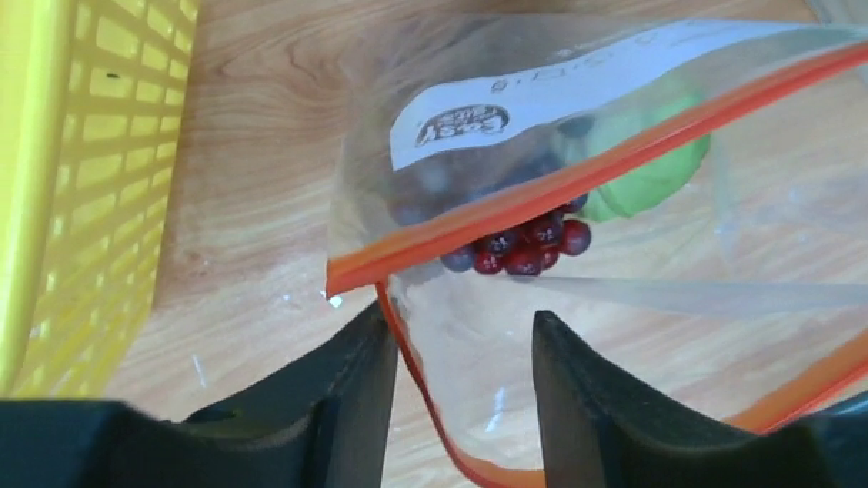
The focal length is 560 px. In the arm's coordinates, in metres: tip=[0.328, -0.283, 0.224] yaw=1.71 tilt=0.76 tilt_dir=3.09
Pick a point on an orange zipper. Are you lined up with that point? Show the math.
Orange zipper: at (410, 246)
Spot straight below the gripper: (408, 233)
Gap right in the picture ≈ -0.016 m
Gap up in the picture ≈ 0.023 m (measured in the arm's xy plane; from this camera angle, the point appears below the landing spot)
Picture right, in the arm's axes = (cos(yaw), sin(yaw)) = (cos(1.71), sin(1.71)) = (-0.139, 0.990)
Picture up, in the arm's axes = (-sin(yaw), cos(yaw)) = (-0.990, -0.139)
Move = gap right × picture right + gap up × picture up = -0.016 × (-0.139, 0.990) + 0.023 × (-0.990, -0.139) = (-0.021, -0.019) m
New position = tip + move = (0.328, -0.283) + (-0.021, -0.019) = (0.307, -0.302) m
Length of the move = √((-0.021)² + (-0.019)²) = 0.028 m
Lined up (within 0.02 m)? 0.028 ≥ 0.02, so no
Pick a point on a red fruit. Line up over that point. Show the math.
Red fruit: at (576, 241)
Spot straight below the gripper: (408, 233)
Gap right in the picture ≈ 0.078 m
Gap up in the picture ≈ 0.006 m
Picture right, in the arm's axes = (cos(yaw), sin(yaw)) = (cos(1.71), sin(1.71)) = (-0.139, 0.990)
Picture up, in the arm's axes = (-sin(yaw), cos(yaw)) = (-0.990, -0.139)
Move = gap right × picture right + gap up × picture up = 0.078 × (-0.139, 0.990) + 0.006 × (-0.990, -0.139) = (-0.017, 0.076) m
New position = tip + move = (0.328, -0.283) + (-0.017, 0.076) = (0.311, -0.207) m
Length of the move = √((-0.017)² + 0.076²) = 0.078 m
Already lined up (within 0.02 m)? 0.078 ≥ 0.02, so no
